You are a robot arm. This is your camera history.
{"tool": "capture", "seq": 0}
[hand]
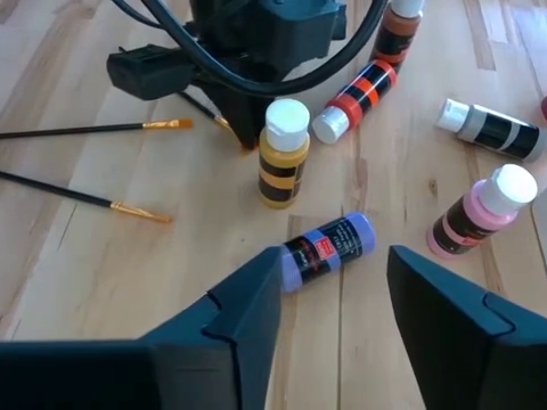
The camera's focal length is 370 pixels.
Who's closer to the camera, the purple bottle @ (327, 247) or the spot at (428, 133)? purple bottle @ (327, 247)
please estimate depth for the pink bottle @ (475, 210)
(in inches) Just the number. 9
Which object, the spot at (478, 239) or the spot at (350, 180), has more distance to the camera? spot at (350, 180)
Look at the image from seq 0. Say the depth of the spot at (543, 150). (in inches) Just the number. 14
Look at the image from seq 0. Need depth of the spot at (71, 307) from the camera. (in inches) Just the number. 11
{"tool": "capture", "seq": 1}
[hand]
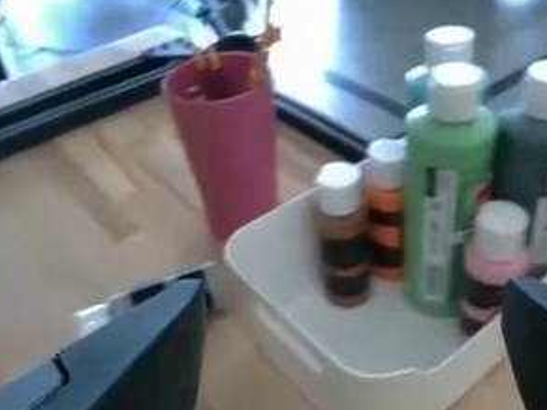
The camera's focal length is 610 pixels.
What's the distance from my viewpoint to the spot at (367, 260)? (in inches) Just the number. 16
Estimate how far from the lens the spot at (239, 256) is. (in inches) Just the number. 14
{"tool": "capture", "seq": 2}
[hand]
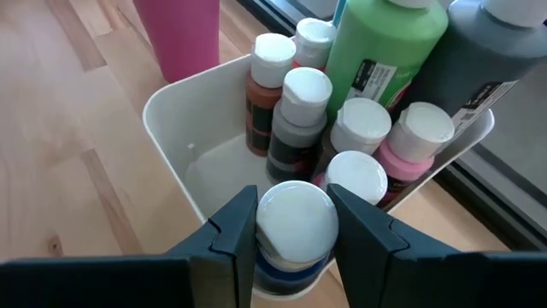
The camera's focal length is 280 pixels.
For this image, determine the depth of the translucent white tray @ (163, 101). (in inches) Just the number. 7
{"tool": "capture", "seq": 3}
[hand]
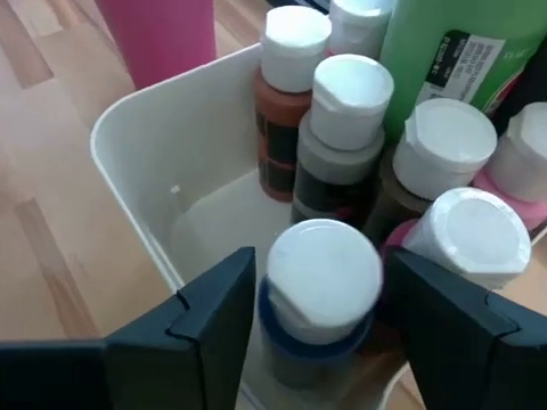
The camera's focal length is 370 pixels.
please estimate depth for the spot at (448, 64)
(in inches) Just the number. 4
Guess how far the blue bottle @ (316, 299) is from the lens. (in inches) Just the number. 3
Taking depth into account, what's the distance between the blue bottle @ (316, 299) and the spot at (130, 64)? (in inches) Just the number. 9
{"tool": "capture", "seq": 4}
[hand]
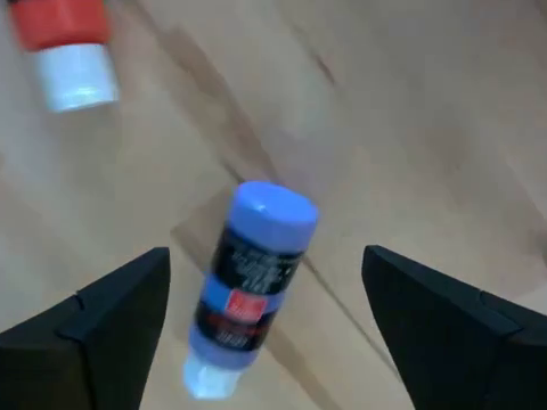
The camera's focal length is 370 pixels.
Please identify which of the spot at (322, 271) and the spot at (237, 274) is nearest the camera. spot at (237, 274)
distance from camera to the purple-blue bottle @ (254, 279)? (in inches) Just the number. 5
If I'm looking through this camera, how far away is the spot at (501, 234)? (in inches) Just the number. 6
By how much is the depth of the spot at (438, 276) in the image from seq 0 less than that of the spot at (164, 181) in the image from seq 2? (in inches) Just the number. 6
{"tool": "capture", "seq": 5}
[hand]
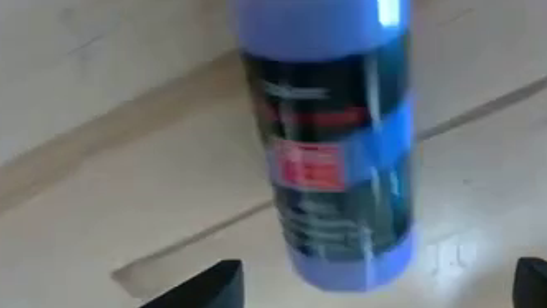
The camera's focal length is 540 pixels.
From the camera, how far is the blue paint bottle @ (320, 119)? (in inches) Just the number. 4
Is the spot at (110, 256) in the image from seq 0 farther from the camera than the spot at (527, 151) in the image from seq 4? yes
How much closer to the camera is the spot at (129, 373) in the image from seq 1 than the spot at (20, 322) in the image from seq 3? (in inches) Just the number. 4
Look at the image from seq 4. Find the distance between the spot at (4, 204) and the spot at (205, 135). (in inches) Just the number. 5
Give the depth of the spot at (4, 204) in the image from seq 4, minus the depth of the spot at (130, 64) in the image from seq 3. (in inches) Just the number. -2
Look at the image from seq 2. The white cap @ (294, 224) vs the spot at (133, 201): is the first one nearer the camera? yes
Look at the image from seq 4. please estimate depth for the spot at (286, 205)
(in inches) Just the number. 5
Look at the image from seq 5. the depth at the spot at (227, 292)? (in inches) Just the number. 4
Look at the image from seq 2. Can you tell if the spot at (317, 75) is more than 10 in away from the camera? no
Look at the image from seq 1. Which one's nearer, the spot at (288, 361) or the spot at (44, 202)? spot at (288, 361)
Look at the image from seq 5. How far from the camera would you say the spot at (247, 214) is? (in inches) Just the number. 6
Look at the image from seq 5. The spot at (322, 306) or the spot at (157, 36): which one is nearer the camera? spot at (157, 36)
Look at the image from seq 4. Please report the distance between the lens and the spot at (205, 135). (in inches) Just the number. 6
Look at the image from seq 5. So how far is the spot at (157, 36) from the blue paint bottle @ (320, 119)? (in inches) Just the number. 2
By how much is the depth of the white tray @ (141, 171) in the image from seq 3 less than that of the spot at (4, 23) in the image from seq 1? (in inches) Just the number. 123
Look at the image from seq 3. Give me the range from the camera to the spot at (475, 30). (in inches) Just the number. 4
